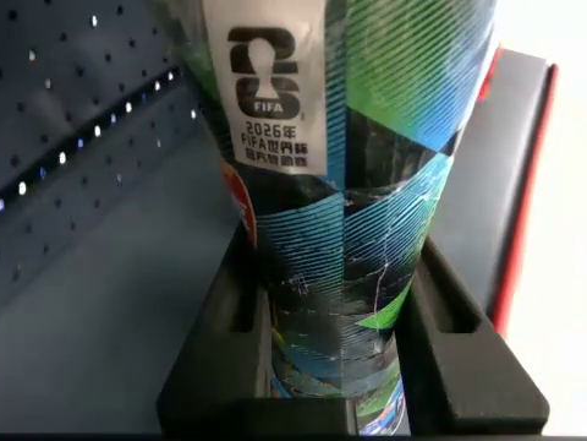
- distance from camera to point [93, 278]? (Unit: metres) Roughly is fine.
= 0.29
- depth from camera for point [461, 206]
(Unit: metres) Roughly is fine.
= 0.33
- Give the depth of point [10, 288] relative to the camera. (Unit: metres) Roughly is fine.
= 0.27
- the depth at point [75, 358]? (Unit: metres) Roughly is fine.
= 0.26
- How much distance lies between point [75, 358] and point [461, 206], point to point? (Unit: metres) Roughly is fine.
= 0.31
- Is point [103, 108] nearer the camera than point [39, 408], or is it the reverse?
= point [39, 408]
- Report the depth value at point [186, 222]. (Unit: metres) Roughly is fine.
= 0.33
